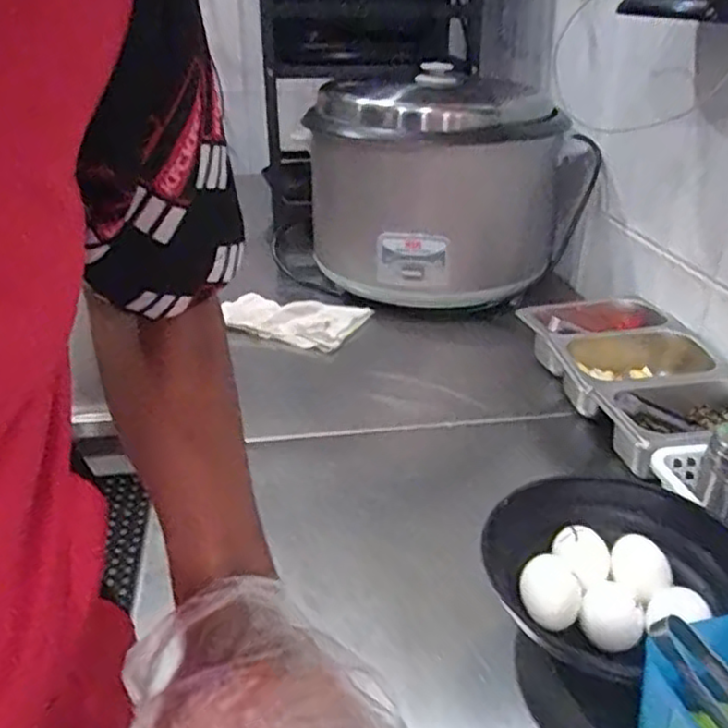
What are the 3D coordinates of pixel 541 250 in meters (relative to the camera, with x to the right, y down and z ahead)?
(0.282, -0.179, 1.125)

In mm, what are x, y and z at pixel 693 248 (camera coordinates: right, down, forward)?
(374, -131, 808)

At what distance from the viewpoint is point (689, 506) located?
1.737 ft

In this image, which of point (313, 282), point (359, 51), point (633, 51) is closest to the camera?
point (633, 51)

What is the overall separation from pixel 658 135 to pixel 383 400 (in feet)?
1.521

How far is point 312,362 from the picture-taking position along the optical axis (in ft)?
2.867

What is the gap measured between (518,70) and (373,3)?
0.928 feet

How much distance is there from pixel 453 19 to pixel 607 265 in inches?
19.81

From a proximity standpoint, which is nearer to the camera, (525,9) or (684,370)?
(684,370)

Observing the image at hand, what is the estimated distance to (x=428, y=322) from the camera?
3.248 ft

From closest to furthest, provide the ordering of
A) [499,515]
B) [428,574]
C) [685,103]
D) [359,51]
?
[499,515] → [428,574] → [685,103] → [359,51]

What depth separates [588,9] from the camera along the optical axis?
0.976m

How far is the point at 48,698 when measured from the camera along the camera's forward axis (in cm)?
32.5

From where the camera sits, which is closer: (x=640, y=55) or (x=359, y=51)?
(x=640, y=55)

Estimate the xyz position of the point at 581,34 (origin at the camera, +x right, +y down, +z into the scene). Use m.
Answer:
(0.308, -0.466, 1.006)

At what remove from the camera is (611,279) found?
3.175 feet

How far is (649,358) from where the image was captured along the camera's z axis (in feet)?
2.546

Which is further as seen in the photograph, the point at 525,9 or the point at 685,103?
the point at 525,9

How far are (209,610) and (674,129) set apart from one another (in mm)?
767

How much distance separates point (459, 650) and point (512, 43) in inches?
43.86

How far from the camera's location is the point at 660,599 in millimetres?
480

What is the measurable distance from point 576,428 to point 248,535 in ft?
1.584

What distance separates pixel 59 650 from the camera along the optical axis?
0.323m
